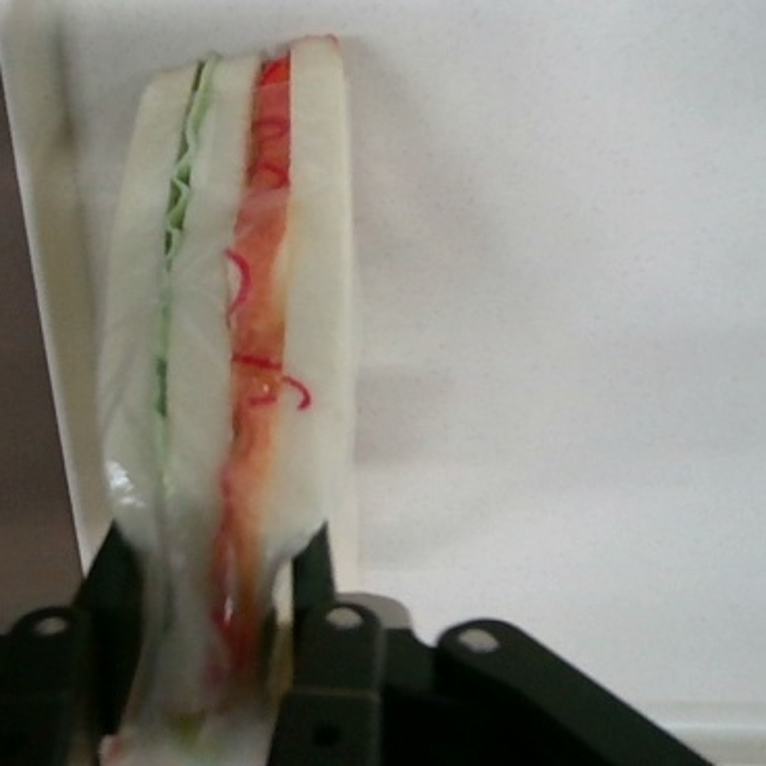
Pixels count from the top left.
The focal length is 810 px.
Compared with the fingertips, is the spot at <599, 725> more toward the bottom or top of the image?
The spot at <599, 725> is nearer the bottom of the image than the fingertips.
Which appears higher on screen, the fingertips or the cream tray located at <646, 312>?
The cream tray located at <646, 312> is higher in the photo.
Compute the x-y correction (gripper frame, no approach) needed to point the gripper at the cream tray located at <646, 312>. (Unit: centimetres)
The gripper should go 10.0 centimetres to the right and 4.0 centimetres up.
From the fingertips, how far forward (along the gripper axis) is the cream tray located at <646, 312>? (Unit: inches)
The cream tray located at <646, 312>: 2.3 inches.
